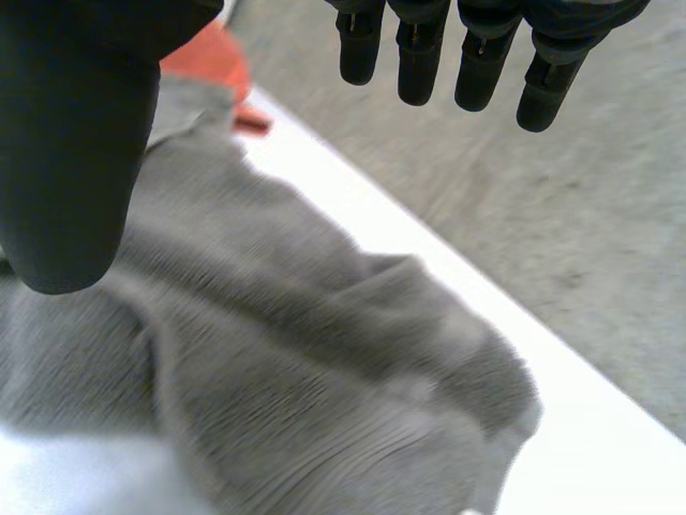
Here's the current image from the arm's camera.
Going straight from the grey towel near [299, 366] to pixel [547, 205] covers 0.479 m.
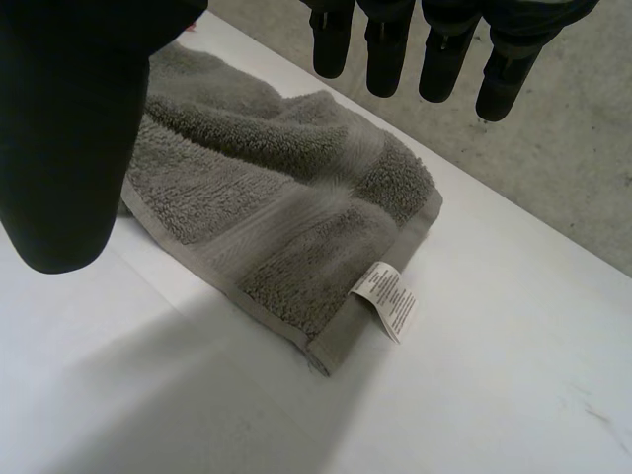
Going straight from pixel [610, 432] to the white care label near [387, 299] covers 0.164 m.
